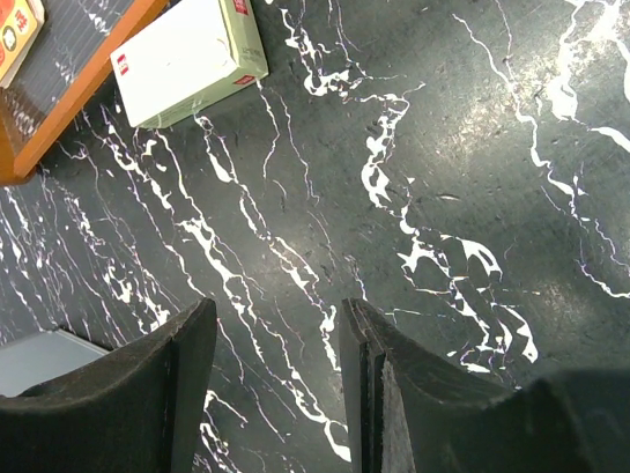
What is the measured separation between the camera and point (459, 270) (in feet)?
0.871

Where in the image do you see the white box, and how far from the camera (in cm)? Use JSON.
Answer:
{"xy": [187, 53], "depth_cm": 29.0}

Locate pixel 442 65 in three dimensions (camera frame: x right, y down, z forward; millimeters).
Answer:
(68, -91, 248)

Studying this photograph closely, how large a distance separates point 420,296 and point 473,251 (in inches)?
1.71

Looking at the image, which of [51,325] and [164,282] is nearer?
[164,282]

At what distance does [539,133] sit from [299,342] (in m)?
0.209

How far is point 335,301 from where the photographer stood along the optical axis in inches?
12.34

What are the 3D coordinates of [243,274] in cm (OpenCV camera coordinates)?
(-5.6, 3.0, 35.2)

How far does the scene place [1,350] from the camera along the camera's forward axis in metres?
0.452

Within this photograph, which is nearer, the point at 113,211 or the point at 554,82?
the point at 554,82

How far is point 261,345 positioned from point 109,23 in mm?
287

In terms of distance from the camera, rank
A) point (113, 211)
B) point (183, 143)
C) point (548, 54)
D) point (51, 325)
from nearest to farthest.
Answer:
point (548, 54)
point (183, 143)
point (113, 211)
point (51, 325)

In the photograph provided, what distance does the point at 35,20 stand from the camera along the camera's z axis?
1.287 feet

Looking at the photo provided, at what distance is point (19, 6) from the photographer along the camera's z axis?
396 mm

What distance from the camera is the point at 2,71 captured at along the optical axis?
42.8 cm

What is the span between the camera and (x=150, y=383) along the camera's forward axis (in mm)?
79

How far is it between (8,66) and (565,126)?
46.9 centimetres

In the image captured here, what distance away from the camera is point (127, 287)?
0.431 metres
